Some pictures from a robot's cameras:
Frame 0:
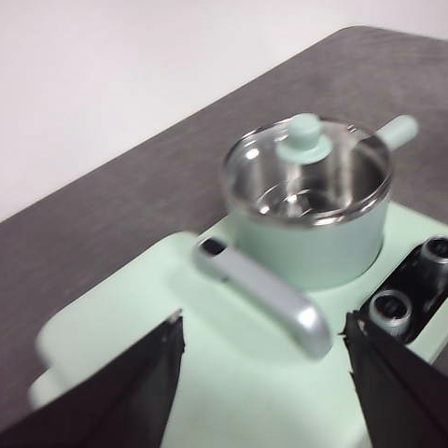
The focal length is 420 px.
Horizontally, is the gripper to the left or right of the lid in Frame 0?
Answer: left
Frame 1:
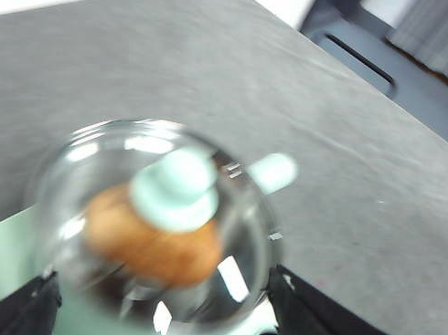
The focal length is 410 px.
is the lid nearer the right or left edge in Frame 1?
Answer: left
